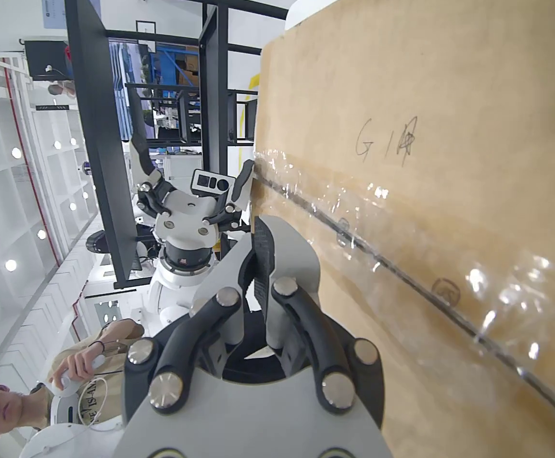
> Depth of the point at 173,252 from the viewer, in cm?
It's about 28.0cm away.
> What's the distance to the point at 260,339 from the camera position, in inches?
I'd estimate 35.7in.
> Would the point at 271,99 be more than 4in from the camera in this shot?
Yes.
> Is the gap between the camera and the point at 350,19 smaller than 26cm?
Yes.
